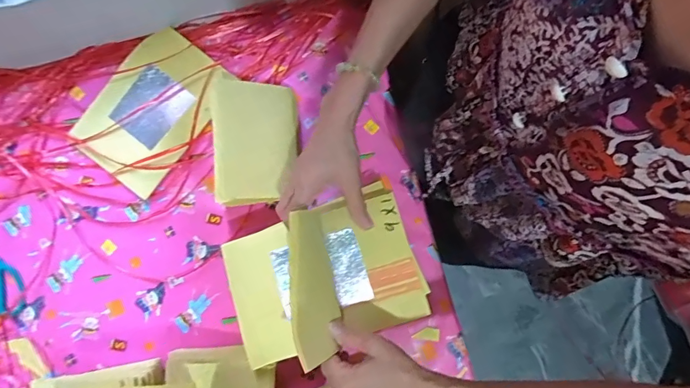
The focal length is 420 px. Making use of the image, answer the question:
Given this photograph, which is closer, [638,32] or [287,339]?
[638,32]

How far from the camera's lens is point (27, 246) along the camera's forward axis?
0.629 m

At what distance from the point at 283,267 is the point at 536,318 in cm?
112.4

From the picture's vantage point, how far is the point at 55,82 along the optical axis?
0.657m

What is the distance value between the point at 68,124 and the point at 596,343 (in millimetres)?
1531

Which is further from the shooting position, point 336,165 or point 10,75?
point 10,75

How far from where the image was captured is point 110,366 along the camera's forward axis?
23.63 inches

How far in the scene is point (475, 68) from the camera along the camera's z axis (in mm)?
384

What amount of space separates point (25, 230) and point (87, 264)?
11.0 centimetres

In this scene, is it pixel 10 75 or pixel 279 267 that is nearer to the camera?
pixel 279 267

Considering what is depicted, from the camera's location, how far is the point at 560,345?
4.408 feet

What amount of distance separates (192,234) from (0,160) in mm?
325

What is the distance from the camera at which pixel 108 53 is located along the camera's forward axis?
66.1cm

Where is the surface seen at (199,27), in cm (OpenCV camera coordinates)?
(-23.1, -26.4, 65.8)

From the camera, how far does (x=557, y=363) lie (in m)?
1.332

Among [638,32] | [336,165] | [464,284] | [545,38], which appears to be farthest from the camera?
[464,284]

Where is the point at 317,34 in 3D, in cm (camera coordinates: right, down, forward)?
(-4.4, -24.9, 65.0)

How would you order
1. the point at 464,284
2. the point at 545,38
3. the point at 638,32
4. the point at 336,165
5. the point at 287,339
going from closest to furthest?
the point at 638,32 < the point at 545,38 < the point at 336,165 < the point at 287,339 < the point at 464,284

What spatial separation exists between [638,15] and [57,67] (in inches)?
30.32

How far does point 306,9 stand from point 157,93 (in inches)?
10.51

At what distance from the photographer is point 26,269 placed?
0.623 metres

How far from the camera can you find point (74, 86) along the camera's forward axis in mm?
665

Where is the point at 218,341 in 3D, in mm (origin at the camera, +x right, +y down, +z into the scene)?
(-183, 214, 601)
